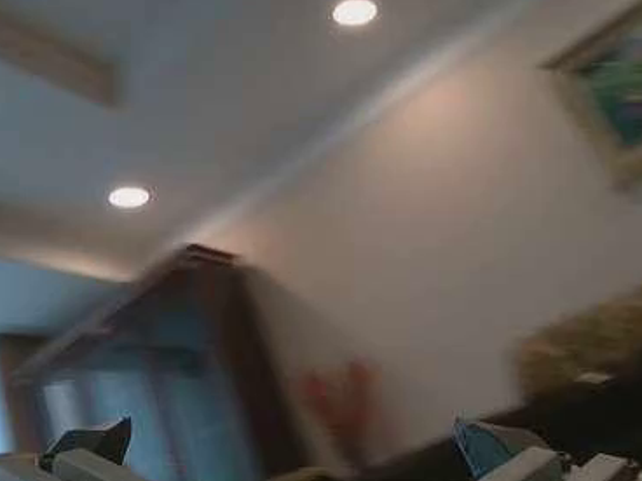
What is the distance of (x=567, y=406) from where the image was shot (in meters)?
0.729

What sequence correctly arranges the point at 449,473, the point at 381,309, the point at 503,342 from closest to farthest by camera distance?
the point at 449,473 → the point at 503,342 → the point at 381,309

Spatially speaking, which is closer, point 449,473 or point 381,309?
point 449,473

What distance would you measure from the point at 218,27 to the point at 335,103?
0.916m

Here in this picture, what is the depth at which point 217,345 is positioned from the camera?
3.314 meters

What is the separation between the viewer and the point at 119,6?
279.7 cm

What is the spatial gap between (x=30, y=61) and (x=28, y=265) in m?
1.284

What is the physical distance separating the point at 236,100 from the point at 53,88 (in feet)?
2.980

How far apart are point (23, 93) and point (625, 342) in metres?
2.542

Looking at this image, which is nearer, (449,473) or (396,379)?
(449,473)

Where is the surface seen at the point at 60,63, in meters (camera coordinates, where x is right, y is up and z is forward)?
(-1.125, 0.762, 2.887)

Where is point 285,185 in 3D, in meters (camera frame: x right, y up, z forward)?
(-0.209, 0.301, 3.818)

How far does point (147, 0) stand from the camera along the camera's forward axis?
2.826m

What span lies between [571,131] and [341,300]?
1311mm

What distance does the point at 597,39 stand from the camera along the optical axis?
3043 millimetres

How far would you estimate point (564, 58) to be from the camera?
3101mm

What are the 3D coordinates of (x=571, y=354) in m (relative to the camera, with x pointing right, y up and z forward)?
(0.903, -0.419, 2.549)

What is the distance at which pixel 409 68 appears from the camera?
3.536m

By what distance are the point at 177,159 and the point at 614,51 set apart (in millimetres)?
2130

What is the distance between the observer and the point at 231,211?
157.33 inches

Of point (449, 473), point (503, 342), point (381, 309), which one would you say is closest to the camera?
point (449, 473)

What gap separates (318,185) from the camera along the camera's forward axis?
3698 millimetres
